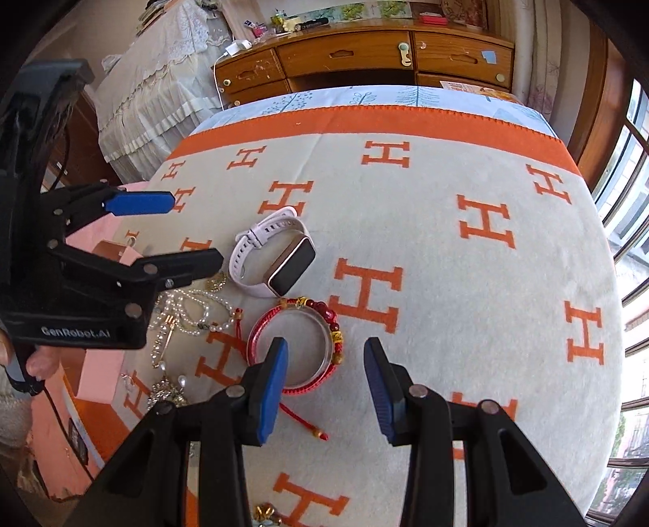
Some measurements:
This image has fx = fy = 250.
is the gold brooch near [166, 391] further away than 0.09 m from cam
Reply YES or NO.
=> YES.
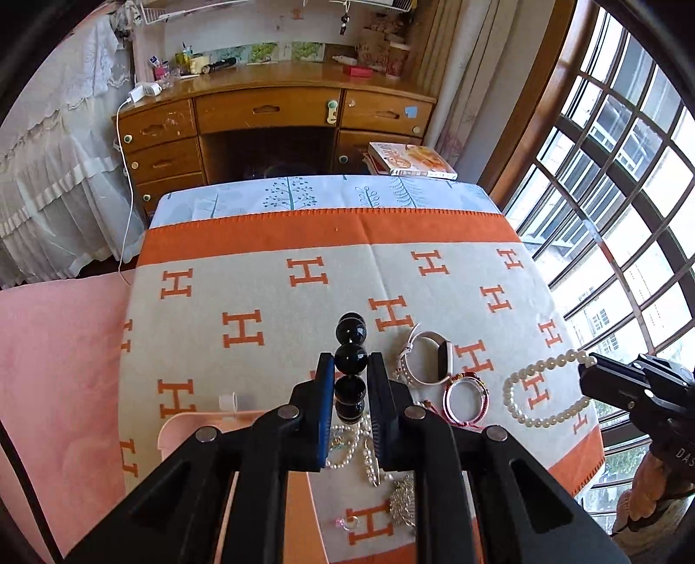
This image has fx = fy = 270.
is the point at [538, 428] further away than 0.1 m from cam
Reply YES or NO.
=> YES.
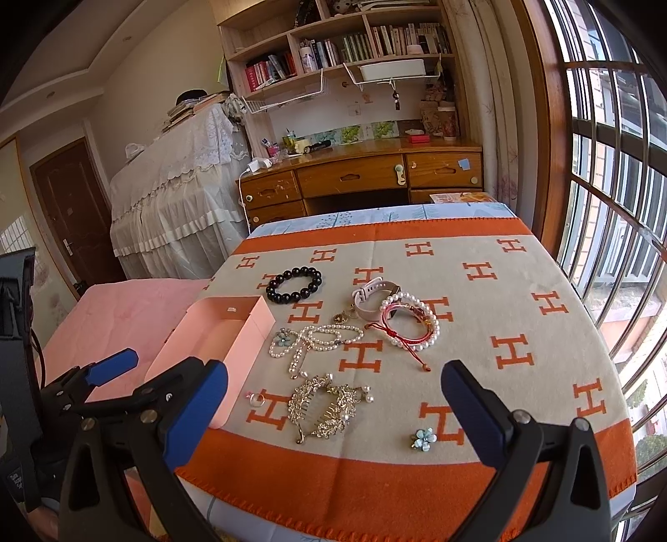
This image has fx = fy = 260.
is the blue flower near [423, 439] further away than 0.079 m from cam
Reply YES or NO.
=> YES.
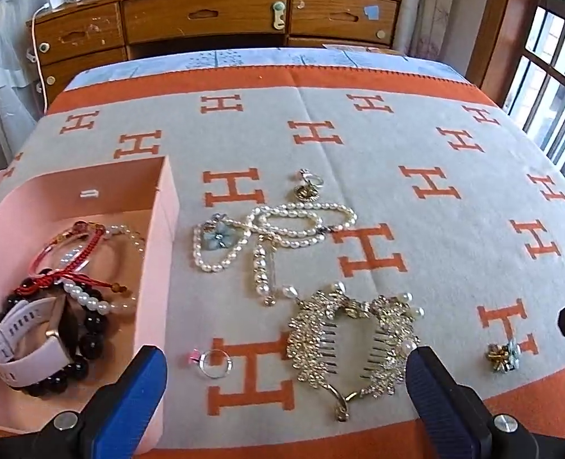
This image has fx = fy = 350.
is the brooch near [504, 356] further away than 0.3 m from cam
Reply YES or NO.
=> NO.
